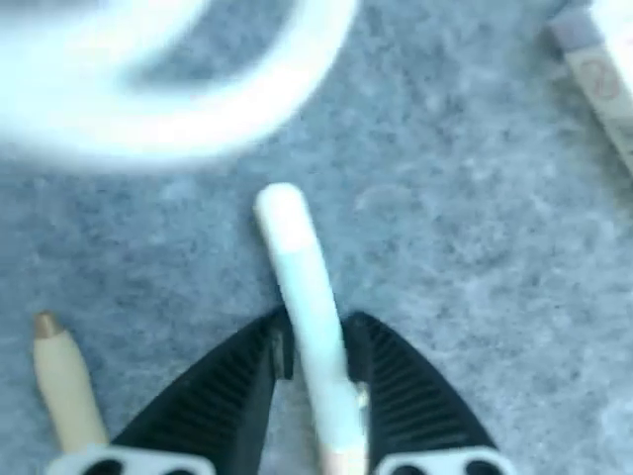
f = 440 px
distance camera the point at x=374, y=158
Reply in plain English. The point at x=374, y=158 has a depth from the camera of 10.6cm.
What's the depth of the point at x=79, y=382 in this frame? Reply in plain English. Along the camera's viewing axis, the point at x=79, y=382 is 11.9cm out.
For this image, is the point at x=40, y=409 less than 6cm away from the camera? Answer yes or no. no
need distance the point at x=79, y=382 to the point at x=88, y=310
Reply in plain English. The segment joining the point at x=79, y=382 and the point at x=88, y=310 has a length of 2.0cm.
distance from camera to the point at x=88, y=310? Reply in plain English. The distance between the lens and the point at x=88, y=310 is 11.8cm.
